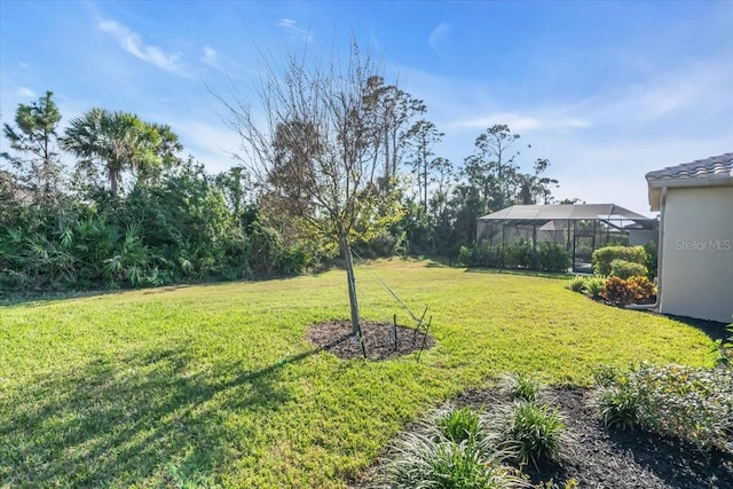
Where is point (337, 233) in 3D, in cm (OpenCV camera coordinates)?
(-45, -18, 541)

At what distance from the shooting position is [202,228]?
13375mm

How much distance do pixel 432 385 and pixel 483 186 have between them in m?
30.3

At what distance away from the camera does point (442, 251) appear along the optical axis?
25.9m

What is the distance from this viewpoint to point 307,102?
501 centimetres

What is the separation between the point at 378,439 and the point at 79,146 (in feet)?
50.5

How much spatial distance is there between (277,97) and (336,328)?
3.77 meters

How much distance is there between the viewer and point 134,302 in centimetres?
816

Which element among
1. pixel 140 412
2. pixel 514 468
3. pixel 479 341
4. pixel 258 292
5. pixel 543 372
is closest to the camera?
pixel 514 468

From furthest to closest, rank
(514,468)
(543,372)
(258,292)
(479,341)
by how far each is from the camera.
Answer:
1. (258,292)
2. (479,341)
3. (543,372)
4. (514,468)

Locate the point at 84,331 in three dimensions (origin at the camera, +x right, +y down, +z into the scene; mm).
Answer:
(-4557, 1405, 5637)

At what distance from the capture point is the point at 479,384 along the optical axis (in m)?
3.92

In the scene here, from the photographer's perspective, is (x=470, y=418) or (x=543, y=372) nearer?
(x=470, y=418)

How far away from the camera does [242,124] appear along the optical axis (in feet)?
17.2

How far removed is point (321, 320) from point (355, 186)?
8.91ft

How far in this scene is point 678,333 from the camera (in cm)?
582

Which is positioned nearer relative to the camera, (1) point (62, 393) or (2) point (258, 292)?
(1) point (62, 393)

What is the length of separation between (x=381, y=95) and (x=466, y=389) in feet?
13.0

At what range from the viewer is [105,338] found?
5.33 meters

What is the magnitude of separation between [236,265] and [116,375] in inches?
400

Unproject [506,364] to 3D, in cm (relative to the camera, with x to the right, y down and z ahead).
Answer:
(180, 154, 448)

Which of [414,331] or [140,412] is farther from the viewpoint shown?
[414,331]

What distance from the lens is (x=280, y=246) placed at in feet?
46.0
